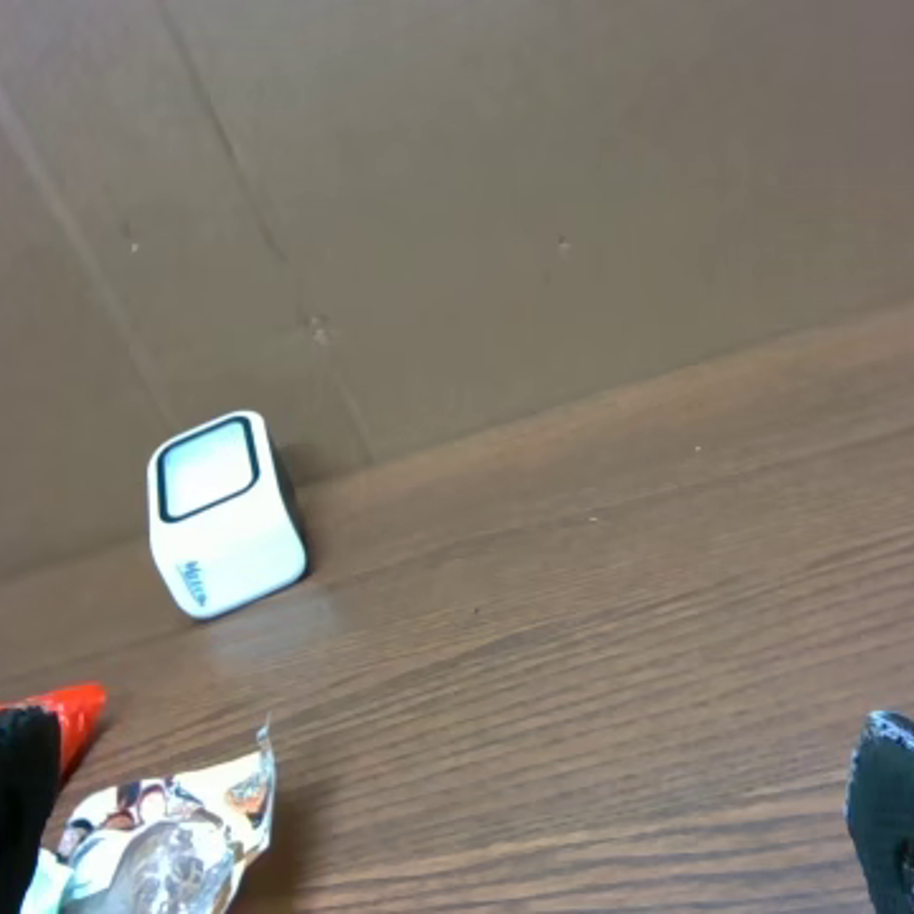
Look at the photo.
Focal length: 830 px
Sideways, where's the packet @ <163, 839> compared to the fingertips?
1: left 115 mm
2: right 115 mm
Answer: 1: left 115 mm
How far does the hand have to reach forward to get level with the packet @ <163, 839>?
1: 162 mm
2: 270 mm
3: 452 mm
4: 756 mm
Answer: 1: 162 mm
